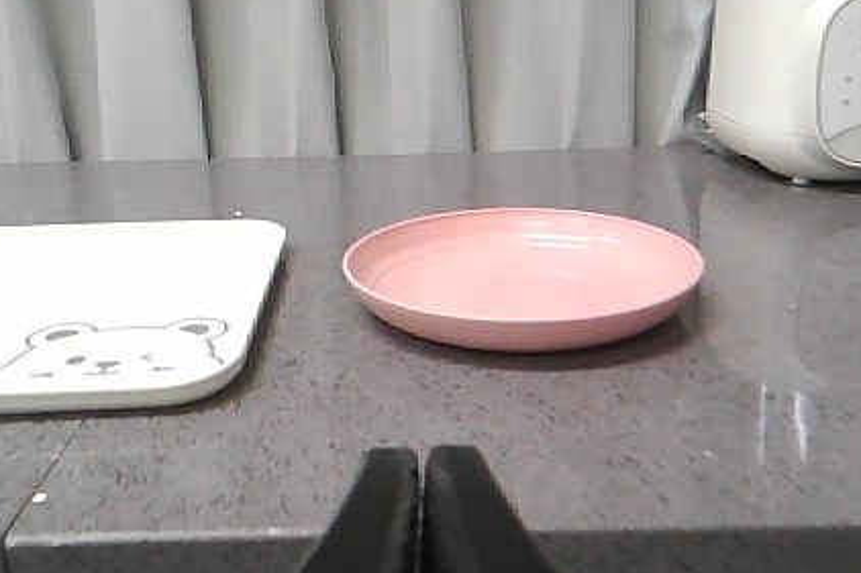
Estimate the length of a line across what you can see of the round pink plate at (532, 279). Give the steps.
True span ≈ 18.6 cm
Edges: (347, 279), (698, 279)
Span in the image = 698 − 347 = 351 px
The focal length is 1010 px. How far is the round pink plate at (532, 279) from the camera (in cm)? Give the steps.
Distance from the camera = focal length × true span ÷ span in the image = 1010 × 18.6 ÷ 351 = 53.5 cm
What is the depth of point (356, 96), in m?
0.96
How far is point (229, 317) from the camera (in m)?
0.55
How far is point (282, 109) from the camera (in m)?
0.96
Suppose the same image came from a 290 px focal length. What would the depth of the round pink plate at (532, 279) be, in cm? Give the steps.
Distance from the camera = focal length × true span ÷ span in the image = 290 × 18.6 ÷ 351 = 15.4 cm
